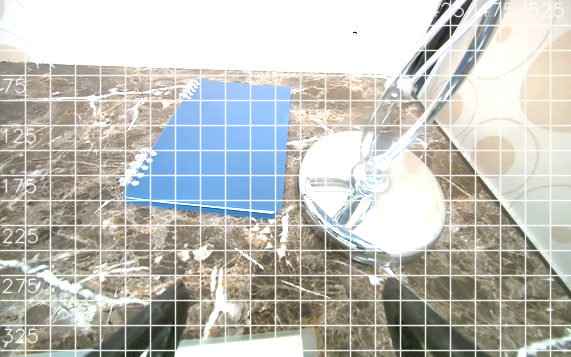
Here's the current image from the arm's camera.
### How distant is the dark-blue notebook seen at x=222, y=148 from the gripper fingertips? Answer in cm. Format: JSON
{"value_cm": 17.3}

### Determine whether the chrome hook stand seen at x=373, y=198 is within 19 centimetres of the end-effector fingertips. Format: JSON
{"value": true}

